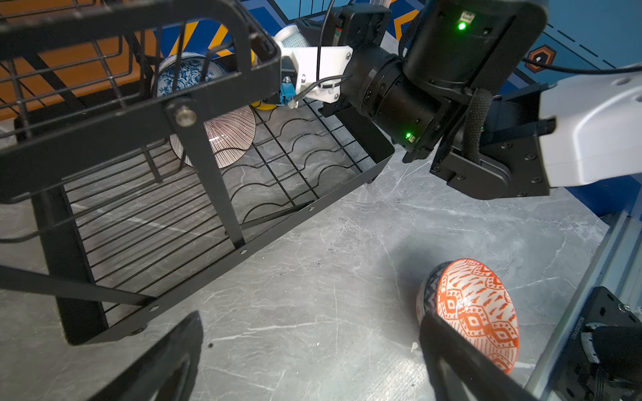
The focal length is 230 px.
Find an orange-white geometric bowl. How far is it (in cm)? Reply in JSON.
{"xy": [466, 294], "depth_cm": 30.2}
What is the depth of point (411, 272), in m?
0.34
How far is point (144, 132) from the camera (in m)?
0.09
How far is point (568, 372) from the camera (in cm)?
30.5
